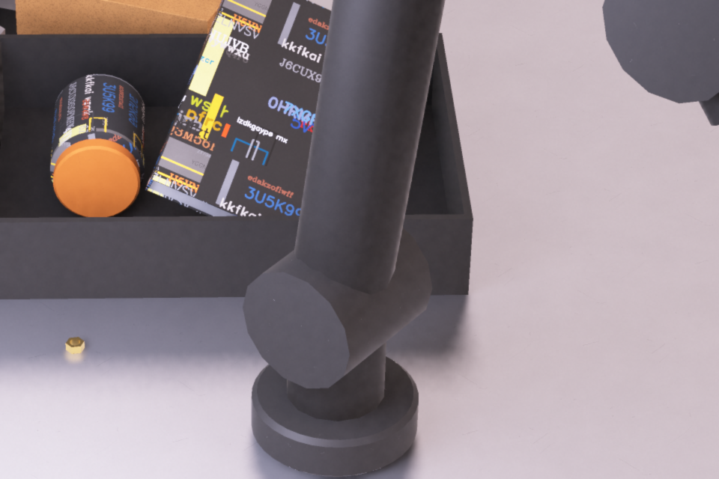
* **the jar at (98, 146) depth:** 2.15 m
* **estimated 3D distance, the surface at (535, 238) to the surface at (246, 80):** 0.28 m
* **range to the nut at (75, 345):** 2.04 m
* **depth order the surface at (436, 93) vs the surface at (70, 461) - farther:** The surface at (436, 93)
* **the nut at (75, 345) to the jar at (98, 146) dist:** 0.19 m
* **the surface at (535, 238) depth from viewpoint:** 2.19 m
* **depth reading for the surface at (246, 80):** 2.17 m
